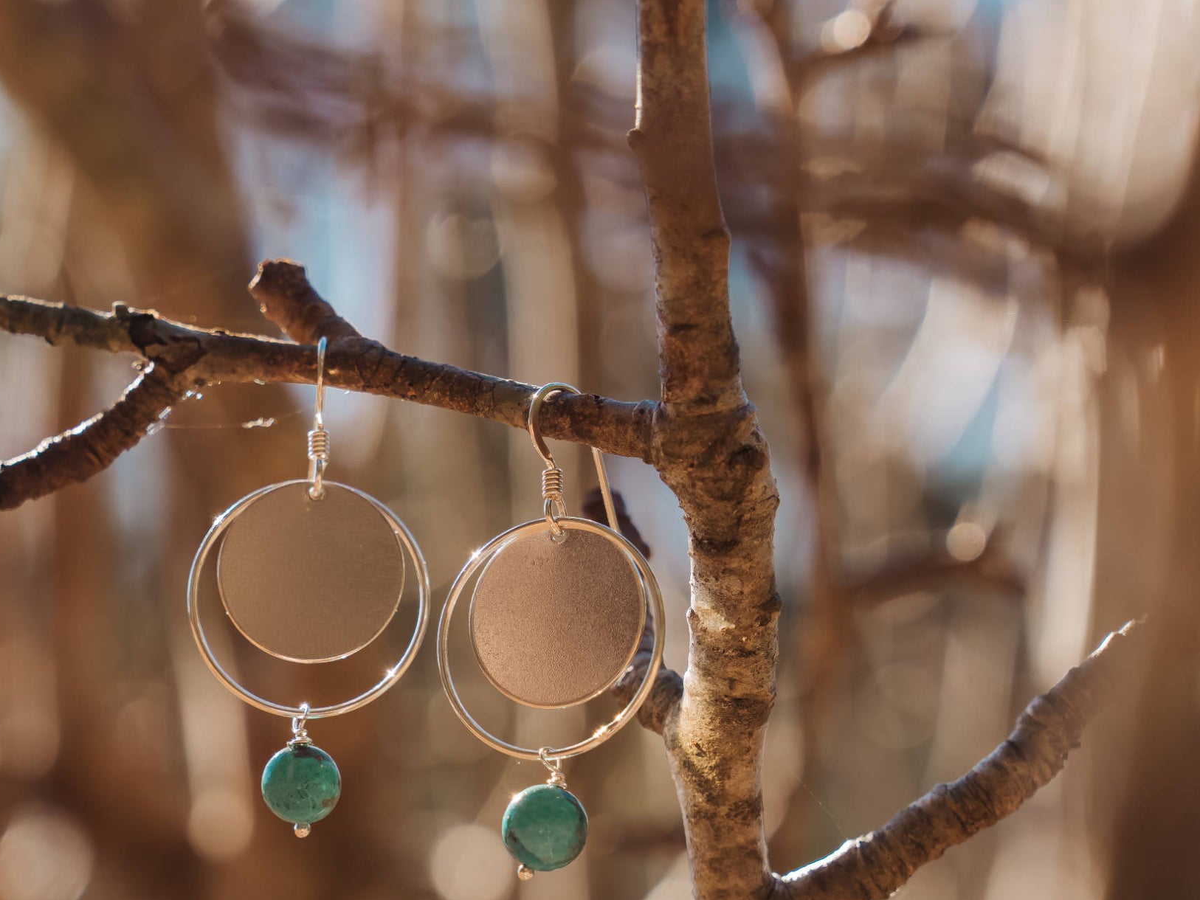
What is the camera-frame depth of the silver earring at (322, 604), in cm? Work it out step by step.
Opposite edges: (322, 338), (297, 835)
Physical size across the view ≈ 5.2 cm
Size in the image = √((322 − 297)² + (835 − 338)²) = 498 px
Focal length ≈ 3240 px
Depth = focal length × physical size ÷ size in the image = 3240 × 5.2 ÷ 498 = 33.8 cm
